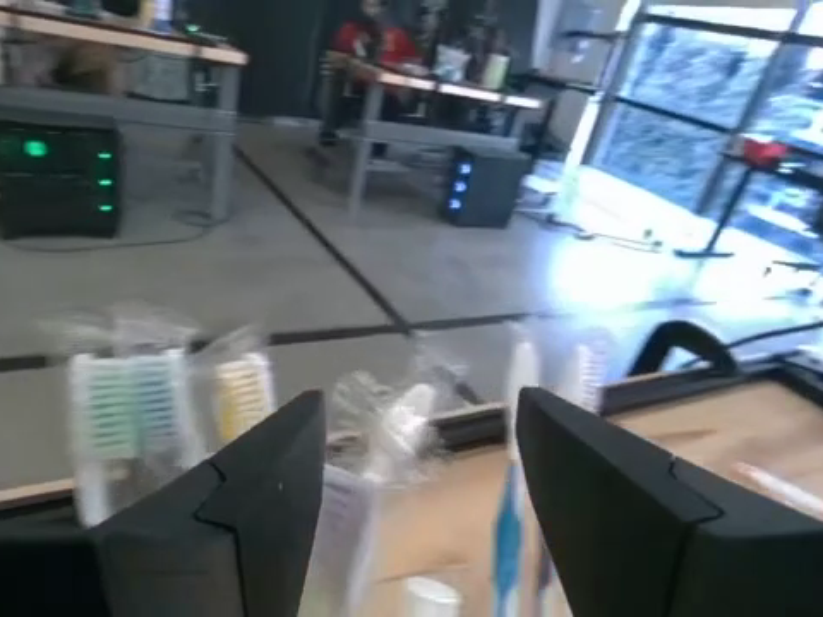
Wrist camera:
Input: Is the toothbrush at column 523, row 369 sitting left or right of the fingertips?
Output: Right.
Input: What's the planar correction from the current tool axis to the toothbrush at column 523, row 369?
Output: 2.2 inches to the right / 2.2 inches down.
